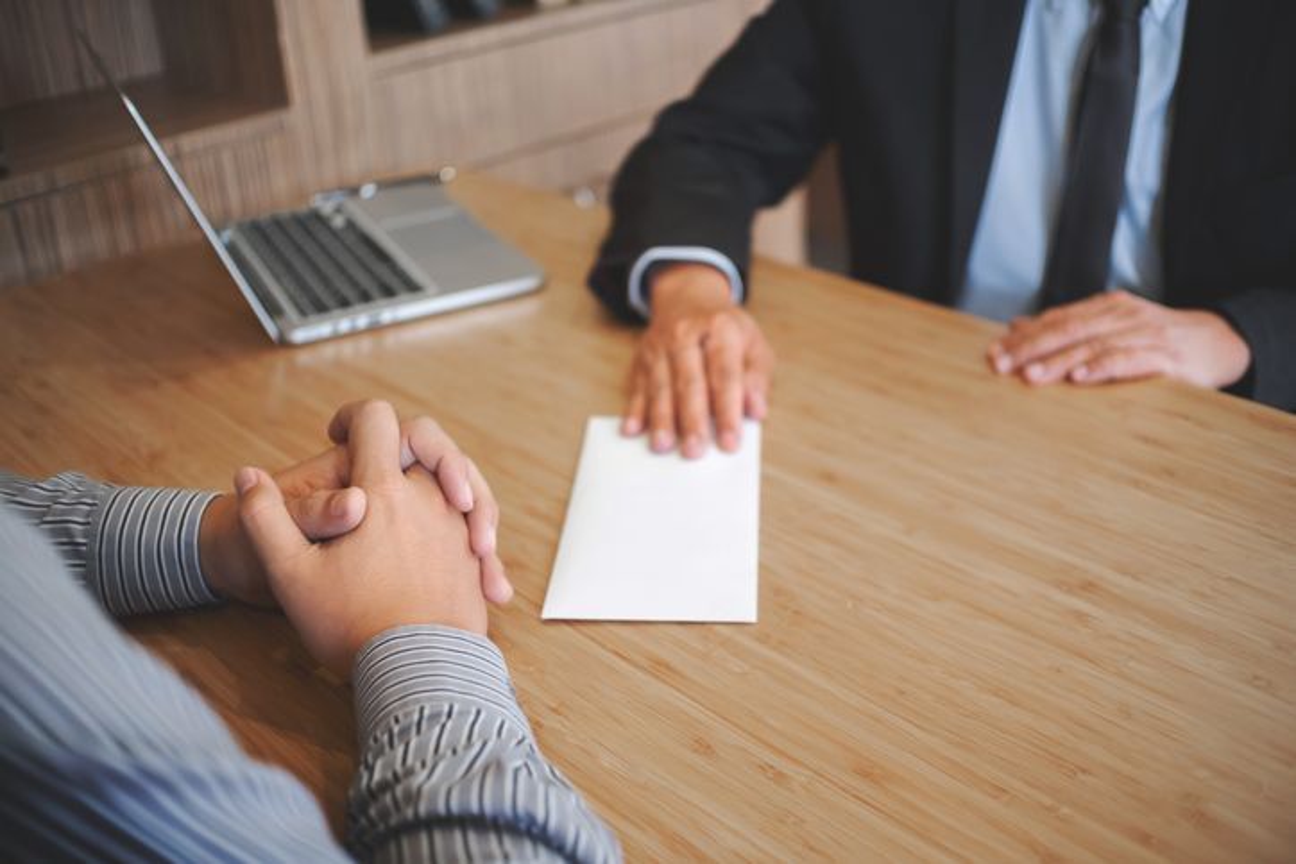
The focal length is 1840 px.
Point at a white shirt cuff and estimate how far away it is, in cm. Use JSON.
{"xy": [681, 256], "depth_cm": 126.5}
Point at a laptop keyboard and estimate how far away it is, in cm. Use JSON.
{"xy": [324, 262], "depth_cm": 130.1}
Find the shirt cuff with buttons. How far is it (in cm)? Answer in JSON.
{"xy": [430, 677], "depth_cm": 89.3}
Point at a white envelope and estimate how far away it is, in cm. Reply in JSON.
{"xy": [659, 532], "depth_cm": 104.5}
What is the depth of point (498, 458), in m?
1.10
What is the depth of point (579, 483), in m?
1.08
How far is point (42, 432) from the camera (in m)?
1.14
